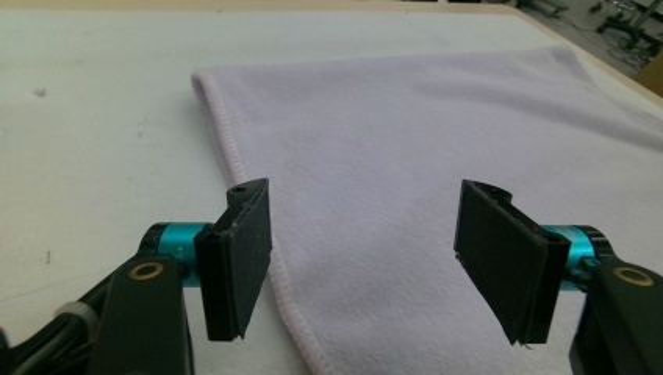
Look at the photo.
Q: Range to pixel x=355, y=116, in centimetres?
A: 22.2 centimetres
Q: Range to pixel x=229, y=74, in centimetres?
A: 22.2 centimetres
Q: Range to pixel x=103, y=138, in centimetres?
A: 16.5 centimetres
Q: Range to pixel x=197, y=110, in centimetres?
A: 19.3 centimetres
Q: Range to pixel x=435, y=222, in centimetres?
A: 17.8 centimetres
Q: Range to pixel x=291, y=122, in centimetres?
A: 20.4 centimetres
